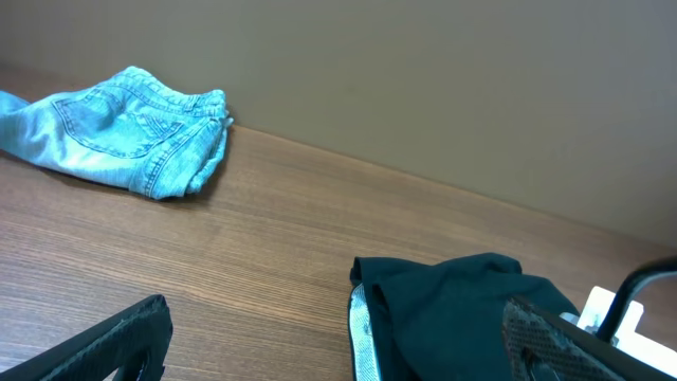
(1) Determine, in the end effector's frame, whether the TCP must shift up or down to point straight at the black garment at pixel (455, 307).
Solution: You'd move down.
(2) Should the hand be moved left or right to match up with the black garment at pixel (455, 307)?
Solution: Easy: right.
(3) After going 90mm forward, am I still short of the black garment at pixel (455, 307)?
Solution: Yes
